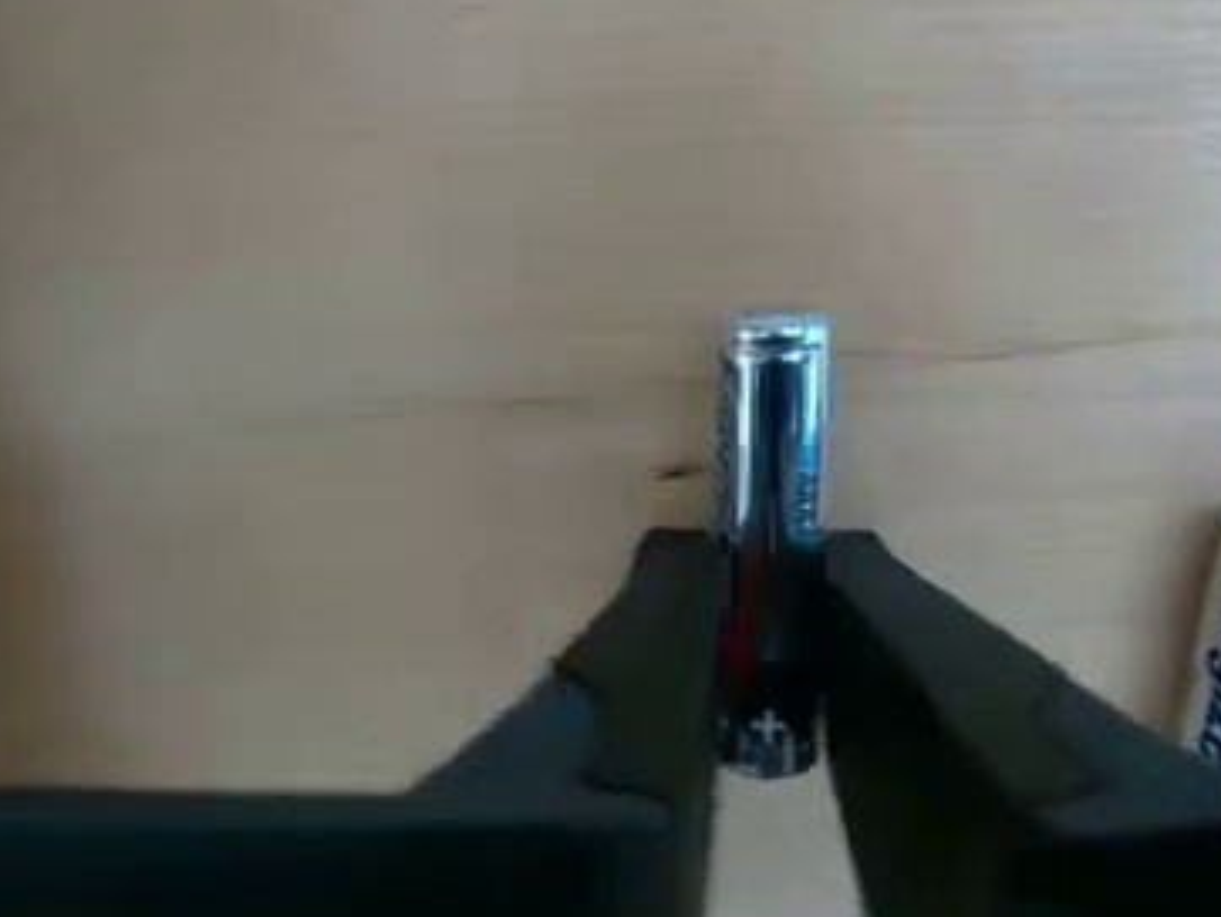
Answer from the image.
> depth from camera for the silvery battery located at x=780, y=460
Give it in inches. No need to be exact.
4 in, roughly.
